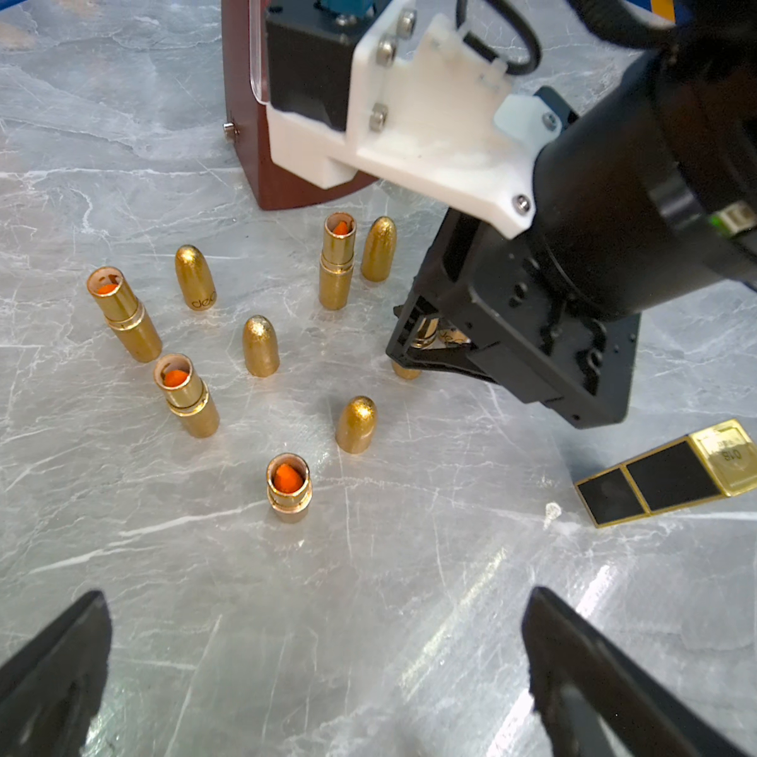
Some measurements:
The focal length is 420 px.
claw alignment to the bullet-shaped gold cap located at <196, 282> = 0.070 metres left, 0.021 metres up
tool tip to the bullet-shaped gold cap located at <196, 282> along axis = 0.173 metres
